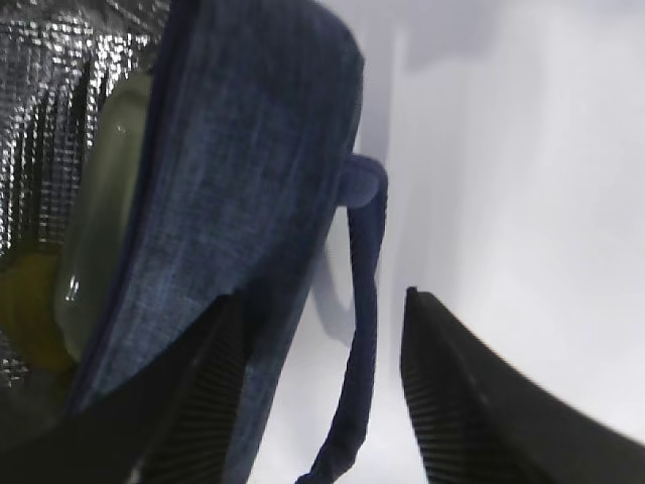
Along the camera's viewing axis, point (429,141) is 0.26 m out.
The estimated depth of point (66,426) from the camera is 0.07 m.
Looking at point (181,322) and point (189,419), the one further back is point (181,322).
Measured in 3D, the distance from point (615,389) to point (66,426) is 0.24 m.
